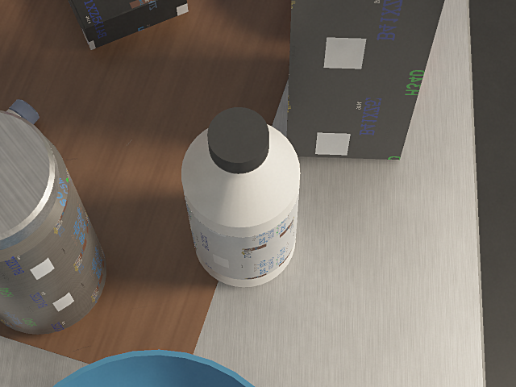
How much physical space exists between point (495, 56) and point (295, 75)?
1210mm

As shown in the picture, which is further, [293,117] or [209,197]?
[293,117]

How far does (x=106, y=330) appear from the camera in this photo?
1.989 ft

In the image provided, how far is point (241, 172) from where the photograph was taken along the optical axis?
0.499 metres

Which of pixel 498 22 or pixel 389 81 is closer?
pixel 389 81

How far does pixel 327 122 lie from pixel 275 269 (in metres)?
0.092

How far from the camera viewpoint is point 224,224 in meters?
0.523

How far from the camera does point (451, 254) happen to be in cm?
62.4

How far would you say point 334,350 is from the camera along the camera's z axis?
23.67 inches

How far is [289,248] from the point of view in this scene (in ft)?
1.954

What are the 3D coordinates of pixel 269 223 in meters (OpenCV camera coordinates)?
(0.006, 0.016, 0.529)

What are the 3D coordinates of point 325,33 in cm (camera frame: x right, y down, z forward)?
(3.4, -8.0, 51.2)

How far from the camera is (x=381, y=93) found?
0.568 meters

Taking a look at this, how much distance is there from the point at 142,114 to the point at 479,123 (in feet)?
3.528

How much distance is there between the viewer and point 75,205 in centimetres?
51.5

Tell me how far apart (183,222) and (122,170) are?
5.3cm

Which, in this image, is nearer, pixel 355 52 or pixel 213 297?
pixel 355 52
